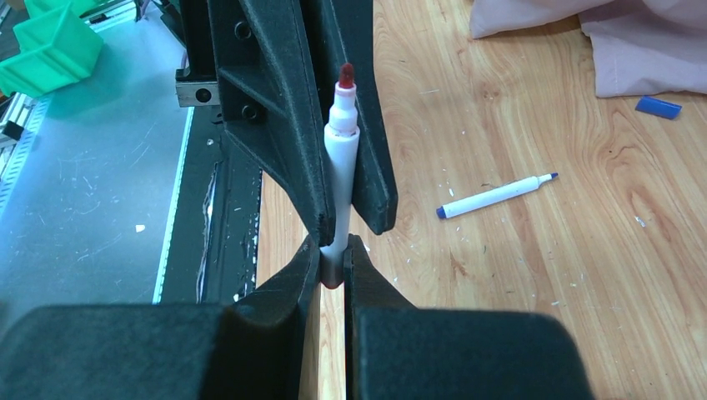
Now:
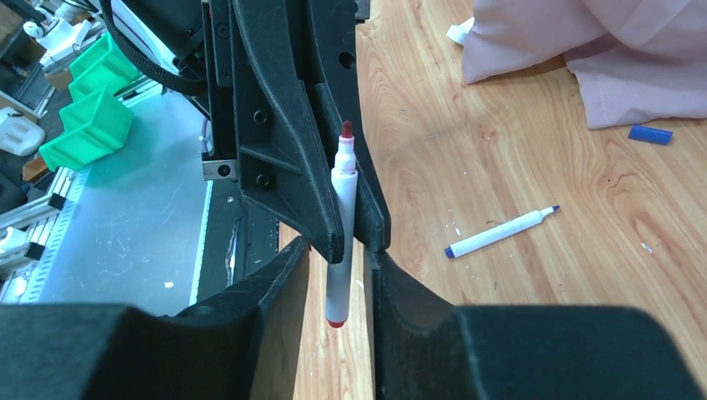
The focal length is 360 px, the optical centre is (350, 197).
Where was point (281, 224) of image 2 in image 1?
[265, 174]
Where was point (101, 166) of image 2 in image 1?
[64, 96]
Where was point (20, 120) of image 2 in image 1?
out of view
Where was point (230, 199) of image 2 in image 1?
[210, 142]
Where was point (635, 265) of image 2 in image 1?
[626, 237]
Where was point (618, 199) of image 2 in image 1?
[617, 171]
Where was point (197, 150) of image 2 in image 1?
[174, 86]
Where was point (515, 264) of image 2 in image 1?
[507, 229]
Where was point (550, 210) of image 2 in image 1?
[548, 177]
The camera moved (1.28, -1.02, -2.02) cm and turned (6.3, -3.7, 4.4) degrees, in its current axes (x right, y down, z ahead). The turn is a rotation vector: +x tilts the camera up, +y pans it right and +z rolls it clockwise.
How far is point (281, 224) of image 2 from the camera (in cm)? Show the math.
In image 1: (265, 174)
Lens distortion: small
Corrected for the turn = (265, 174) rotated by (-6.3, 3.7, -4.4) degrees = (289, 219)
Disparity in x = 289 - 281 = 8 px, too small to triangulate
Depth ≈ 46.1 cm
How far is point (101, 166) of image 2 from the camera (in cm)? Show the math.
In image 1: (64, 96)
Lens distortion: small
Corrected for the turn = (64, 96) rotated by (-6.3, 3.7, -4.4) degrees = (100, 161)
Disparity in y = 161 - 166 = -5 px, too small to triangulate
Depth ≈ 73.5 cm
